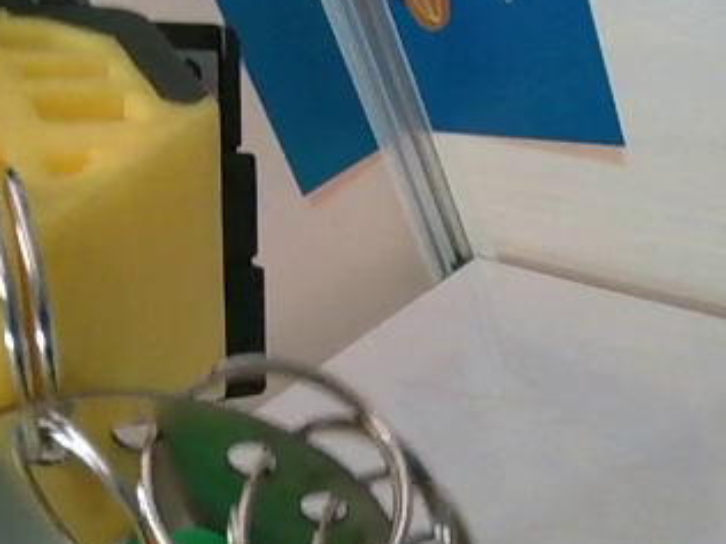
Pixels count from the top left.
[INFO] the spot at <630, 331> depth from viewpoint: 0.726 m
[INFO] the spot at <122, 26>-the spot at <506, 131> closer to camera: the spot at <122, 26>
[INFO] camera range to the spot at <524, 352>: 0.755 m
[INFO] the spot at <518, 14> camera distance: 0.735 m
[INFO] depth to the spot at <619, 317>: 0.748 m
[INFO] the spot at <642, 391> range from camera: 0.654 m
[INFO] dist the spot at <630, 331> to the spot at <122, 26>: 0.656 m
